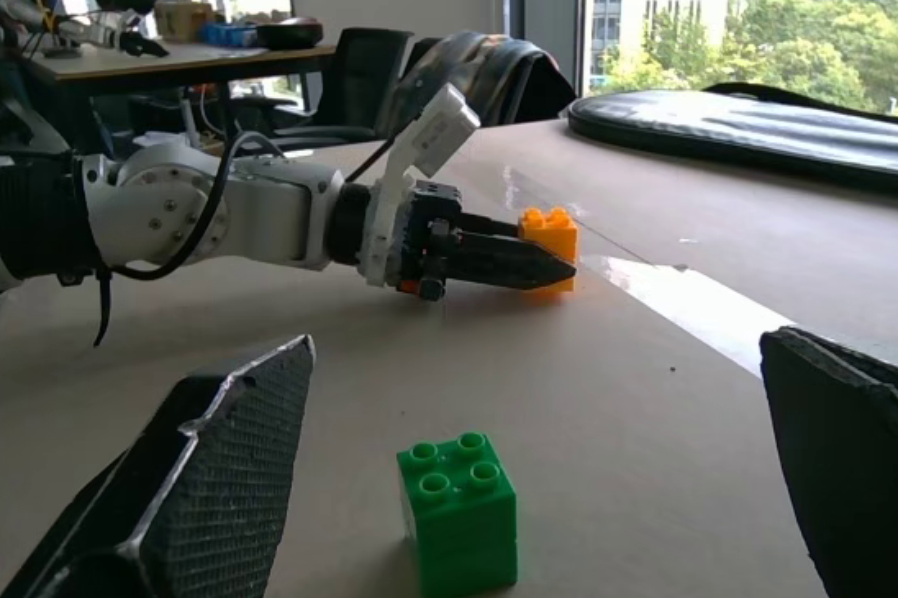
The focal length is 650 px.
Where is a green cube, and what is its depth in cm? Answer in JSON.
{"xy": [458, 513], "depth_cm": 18.9}
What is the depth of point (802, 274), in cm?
39.3
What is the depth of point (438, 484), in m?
0.197
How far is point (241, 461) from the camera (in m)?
0.074
